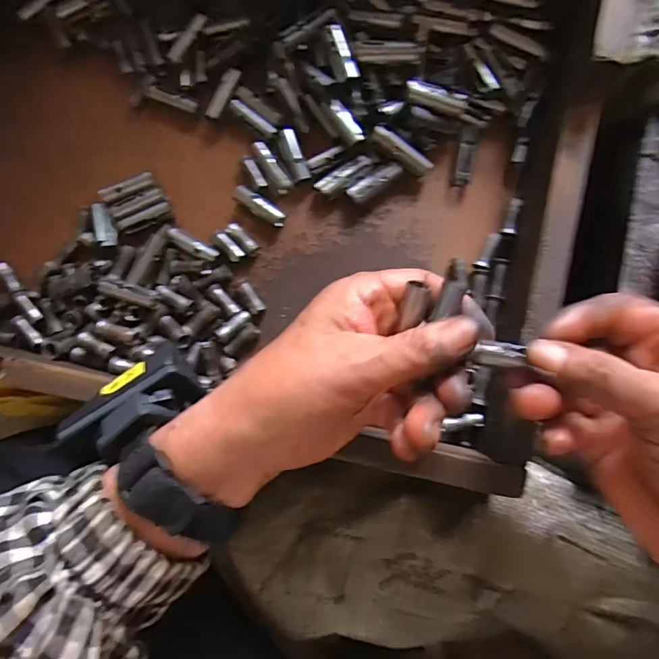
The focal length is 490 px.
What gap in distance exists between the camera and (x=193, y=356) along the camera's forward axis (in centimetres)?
31.0

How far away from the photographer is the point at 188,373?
259 mm

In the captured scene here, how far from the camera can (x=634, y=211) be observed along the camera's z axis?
0.287m

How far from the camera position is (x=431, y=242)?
32.5 cm

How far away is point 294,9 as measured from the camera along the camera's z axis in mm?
314

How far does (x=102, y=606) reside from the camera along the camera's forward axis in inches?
8.33

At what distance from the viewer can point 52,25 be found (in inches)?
13.62

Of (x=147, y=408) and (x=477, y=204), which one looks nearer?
(x=147, y=408)

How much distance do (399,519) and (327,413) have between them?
0.470ft

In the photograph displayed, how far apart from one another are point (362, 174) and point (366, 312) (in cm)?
13.7

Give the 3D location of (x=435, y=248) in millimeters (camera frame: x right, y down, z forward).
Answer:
(71, -54, 324)

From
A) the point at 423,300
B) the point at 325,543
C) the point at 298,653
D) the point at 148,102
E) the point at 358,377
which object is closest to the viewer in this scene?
the point at 358,377

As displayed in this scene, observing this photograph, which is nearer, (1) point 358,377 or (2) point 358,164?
(1) point 358,377

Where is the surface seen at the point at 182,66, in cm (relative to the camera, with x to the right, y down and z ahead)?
(-10.1, -18.2, 33.6)

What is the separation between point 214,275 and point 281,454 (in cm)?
14.7

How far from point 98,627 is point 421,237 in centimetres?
27.6

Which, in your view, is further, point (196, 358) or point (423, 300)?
point (196, 358)

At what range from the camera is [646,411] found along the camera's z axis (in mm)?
186

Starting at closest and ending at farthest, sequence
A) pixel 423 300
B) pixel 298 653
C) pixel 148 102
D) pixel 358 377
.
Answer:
pixel 358 377
pixel 423 300
pixel 148 102
pixel 298 653

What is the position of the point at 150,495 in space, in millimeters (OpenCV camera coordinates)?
(-75, 70, 205)

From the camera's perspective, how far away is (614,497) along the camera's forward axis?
0.223m

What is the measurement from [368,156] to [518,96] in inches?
3.99

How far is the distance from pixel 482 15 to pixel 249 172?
7.14 inches
